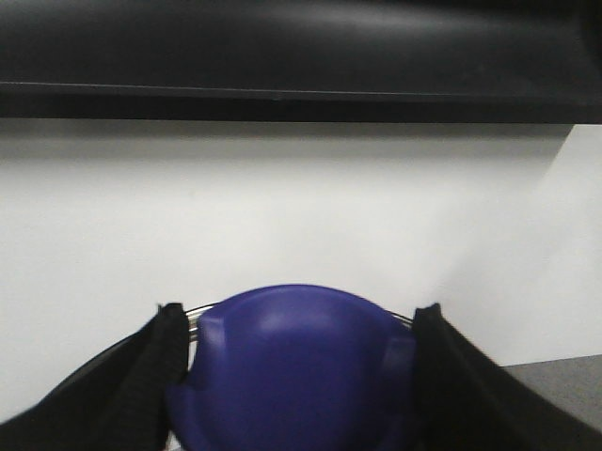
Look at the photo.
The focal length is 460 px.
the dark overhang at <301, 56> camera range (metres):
0.322
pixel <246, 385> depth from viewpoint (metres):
0.107
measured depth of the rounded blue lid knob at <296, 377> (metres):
0.112
